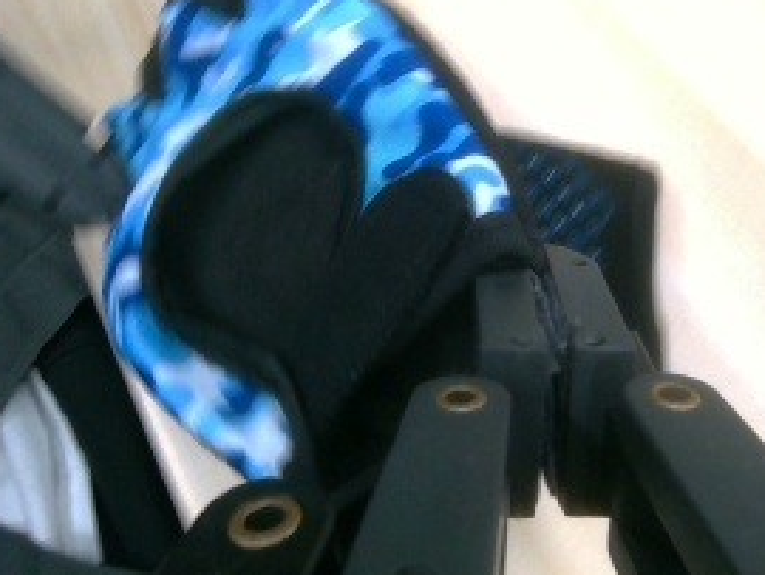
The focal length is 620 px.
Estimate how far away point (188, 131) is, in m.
0.104
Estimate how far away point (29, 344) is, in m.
0.253
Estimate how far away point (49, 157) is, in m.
0.129
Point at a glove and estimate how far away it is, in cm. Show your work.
Pixel: (315, 219)
Opposite edges: (121, 349), (430, 53)
Span in pixels = √((430 - 121)² + (349 - 53)²) = 428 px
Physical span ≈ 6.5 cm
Distance = focal length · physical span / span in pixels = 620 · 6.5 / 428 = 9.4 cm
